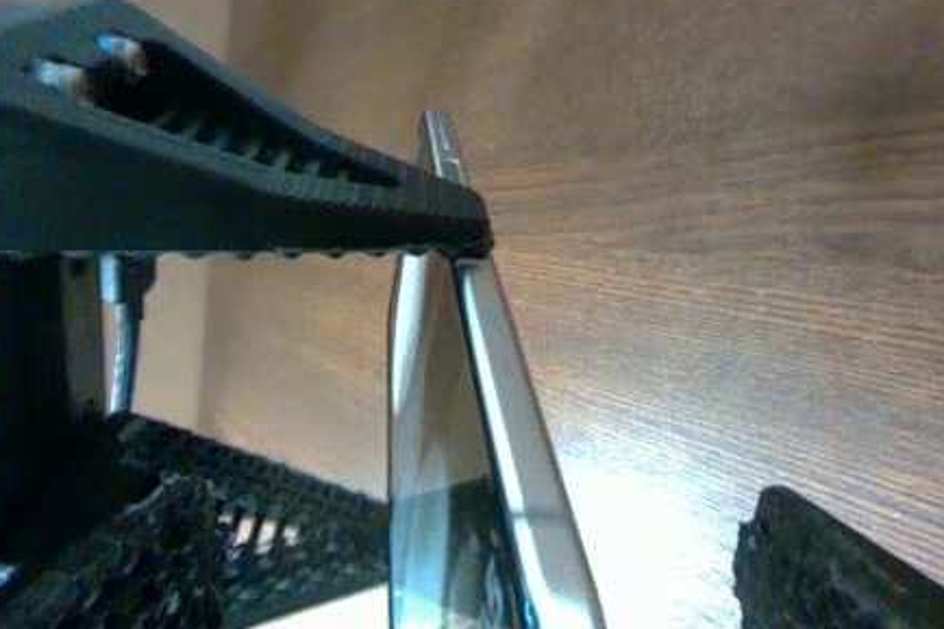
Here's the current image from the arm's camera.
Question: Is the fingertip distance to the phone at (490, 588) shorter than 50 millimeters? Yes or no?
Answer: Yes.

